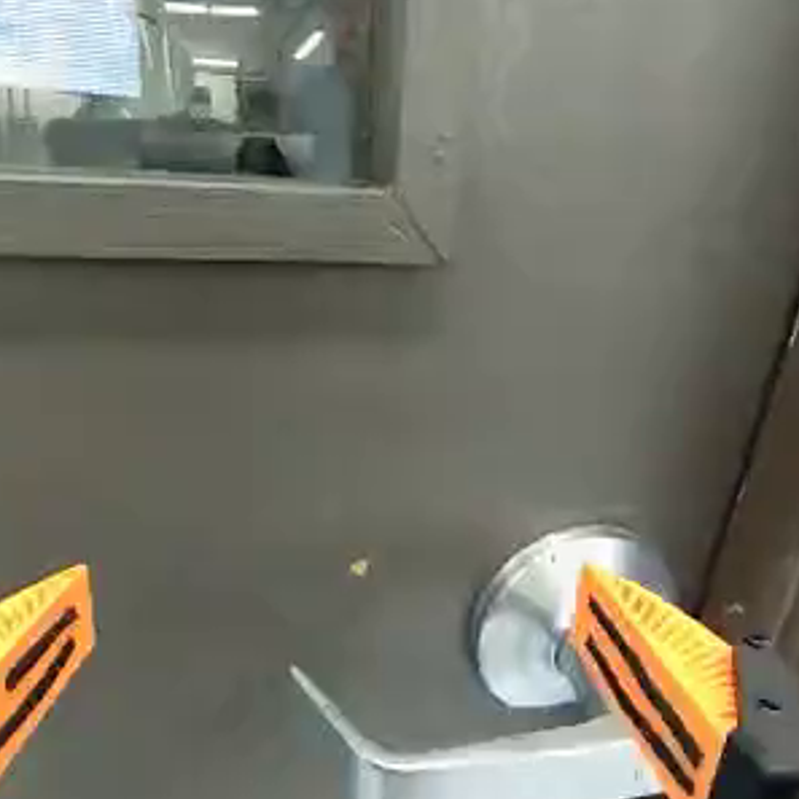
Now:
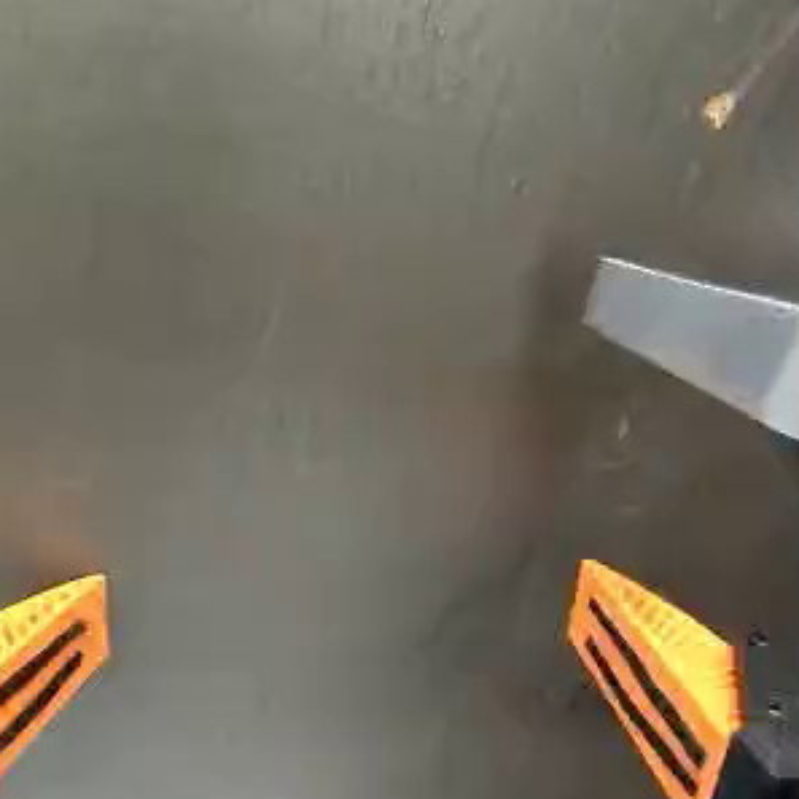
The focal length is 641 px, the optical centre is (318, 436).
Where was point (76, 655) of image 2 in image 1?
[70, 640]
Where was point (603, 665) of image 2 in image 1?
on the gripper
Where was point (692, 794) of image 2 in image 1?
on the gripper
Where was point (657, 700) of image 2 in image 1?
on the gripper
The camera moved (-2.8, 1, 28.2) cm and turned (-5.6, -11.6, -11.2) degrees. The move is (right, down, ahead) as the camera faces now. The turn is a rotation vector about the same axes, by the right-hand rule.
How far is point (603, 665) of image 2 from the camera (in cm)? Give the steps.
Same point in image 1: it moves with the camera, so can't triangulate
Depth by eye ≈ 16.4 cm
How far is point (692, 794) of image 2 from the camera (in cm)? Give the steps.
Same point in image 1: it moves with the camera, so can't triangulate
Depth by eye ≈ 12.5 cm
